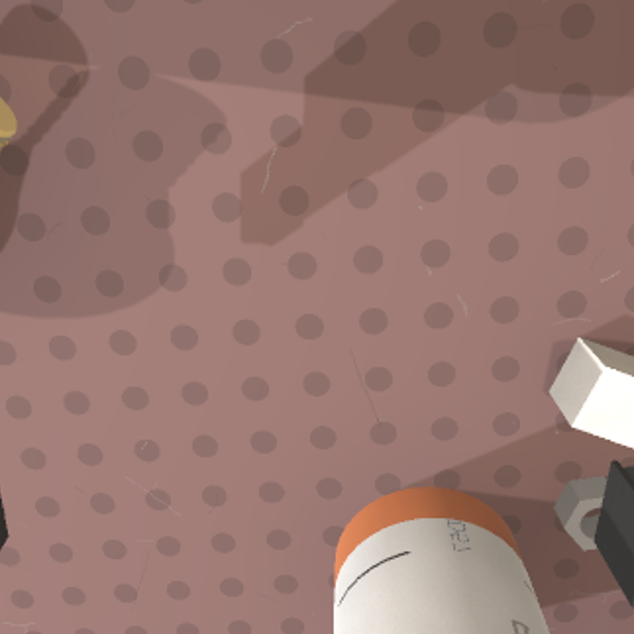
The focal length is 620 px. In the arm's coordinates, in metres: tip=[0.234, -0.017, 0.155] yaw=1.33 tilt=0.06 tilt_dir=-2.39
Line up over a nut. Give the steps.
Nut: pixel (578, 505)
Spot straight below the gripper: (319, 327)
Error right in the picture ≈ 0.082 m
Error up in the picture ≈ -0.053 m
Picture right, in the arm's axes = (cos(yaw), sin(yaw)) = (cos(1.33), sin(1.33)) = (0.238, 0.971)
Picture up, in the arm's axes = (-sin(yaw), cos(yaw)) = (-0.971, 0.238)
Move = error right × picture right + error up × picture up = 0.082 × (0.238, 0.971) + (-0.053) × (-0.971, 0.238) = (0.071, 0.067) m
Goal = tip + move = (0.234, -0.017) + (0.071, 0.067) = (0.305, 0.050) m
Distance to move = √(0.071² + 0.067²) = 0.098 m
Lined up before moving (within 0.02 m)? 0.098 ≥ 0.02, so no
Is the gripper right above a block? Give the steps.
Block: pixel (607, 393)
Spot straight below the gripper: (319, 327)
Error right in the picture ≈ 0.079 m
Error up in the picture ≈ -0.008 m
Picture right, in the arm's axes = (cos(yaw), sin(yaw)) = (cos(1.33), sin(1.33)) = (0.238, 0.971)
Picture up, in the arm's axes = (-sin(yaw), cos(yaw)) = (-0.971, 0.238)
Move = error right × picture right + error up × picture up = 0.079 × (0.238, 0.971) + (-0.008) × (-0.971, 0.238) = (0.027, 0.075) m
Goal = tip + move = (0.234, -0.017) + (0.027, 0.075) = (0.261, 0.058) m
Distance to move = √(0.027² + 0.075²) = 0.080 m
Lined up (within 0.02 m)? 0.080 ≥ 0.02, so no
